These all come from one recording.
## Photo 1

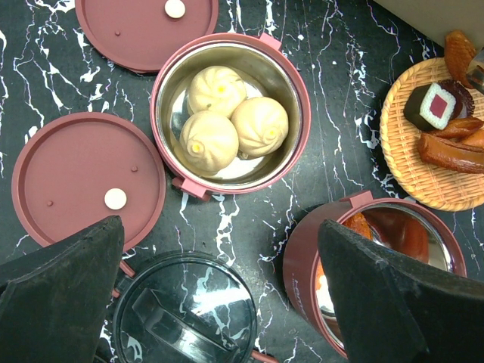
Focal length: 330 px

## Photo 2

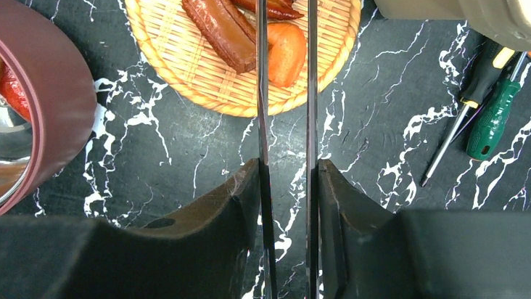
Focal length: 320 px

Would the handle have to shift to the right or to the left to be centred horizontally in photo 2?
Left
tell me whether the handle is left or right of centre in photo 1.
Left
